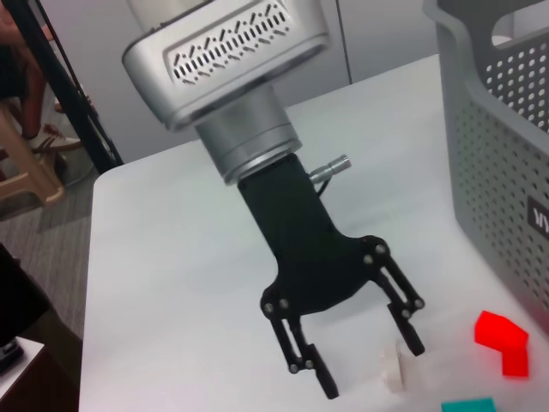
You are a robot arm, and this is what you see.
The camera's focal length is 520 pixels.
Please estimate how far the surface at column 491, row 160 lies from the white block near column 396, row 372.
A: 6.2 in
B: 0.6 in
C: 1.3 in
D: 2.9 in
A: 6.2 in
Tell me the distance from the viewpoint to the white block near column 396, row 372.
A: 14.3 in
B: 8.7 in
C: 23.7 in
A: 14.3 in
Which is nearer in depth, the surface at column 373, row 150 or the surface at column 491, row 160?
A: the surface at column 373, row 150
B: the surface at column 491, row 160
B: the surface at column 491, row 160
